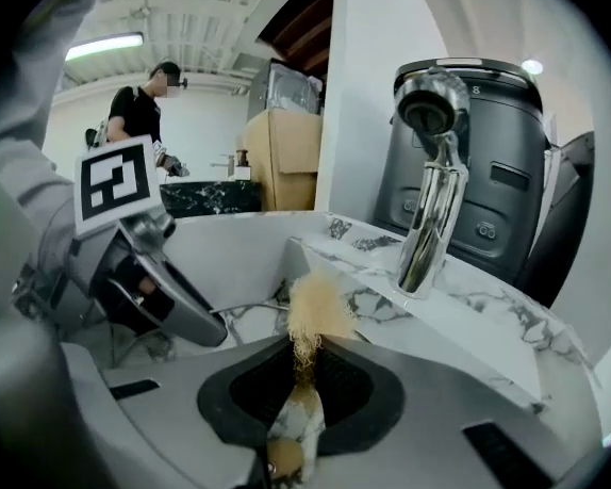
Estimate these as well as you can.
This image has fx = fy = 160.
From where the picture was taken, the chrome faucet @ x=429, y=193 is about 13.0 cm away.
From where the picture was taken, pixel x=450, y=225 is about 12.0 cm away.
From where the picture was taken, pixel x=409, y=227 is about 47.4 cm away.
From where the picture was taken, pixel x=414, y=261 is about 14.7 cm away.
From where the picture was taken, pixel x=385, y=167 is about 56.1 cm away.
From where the picture was taken, pixel x=291, y=165 is about 62.4 cm away.
The depth at pixel x=403, y=249 is 16.7 cm.
From where the picture was taken, pixel x=187, y=130 is about 179.0 cm away.
